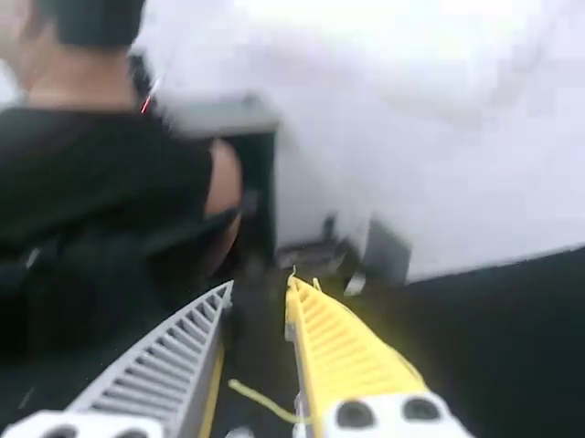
Q1. Need depth of pixel (527, 334) from the camera. (Unit: mm)
A1. ~499 mm.

Q2. Work out how far pixel (577, 350) is from the camera's viewpoint. (Unit: mm)
A2. ~472 mm.

Q3. Find the distance between pixel (95, 398) and the camera. (Unit: mm)
A3. ~86 mm.

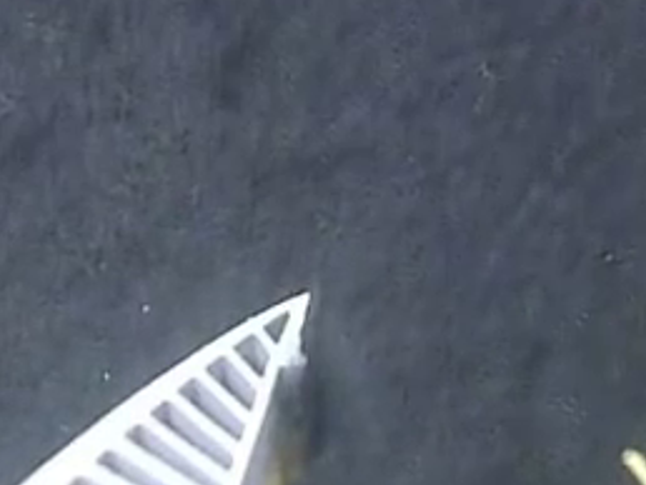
Q4. Need depth of pixel (552, 38) from the camera. (Unit: mm)
A4. ~245 mm.

Q5. Work out how far pixel (336, 433) is from the camera's viewpoint. (Unit: mm)
A5. ~205 mm.

Q6. Find the distance between pixel (93, 18) and the camera. (Unit: mm)
A6. ~236 mm.

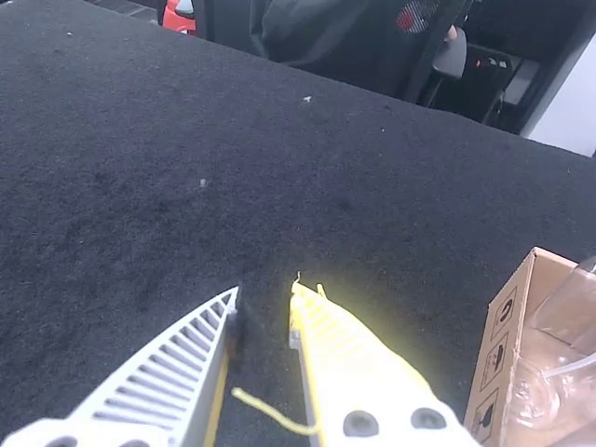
Q7. Need depth of pixel (212, 386) from the camera. (Unit: mm)
A7. ~109 mm.

Q8. Work out how far pixel (351, 209) is from the camera's viewpoint. (Unit: mm)
A8. ~303 mm.

Q9. Find the distance between pixel (451, 157) and the camera. (Unit: mm)
A9. ~363 mm.

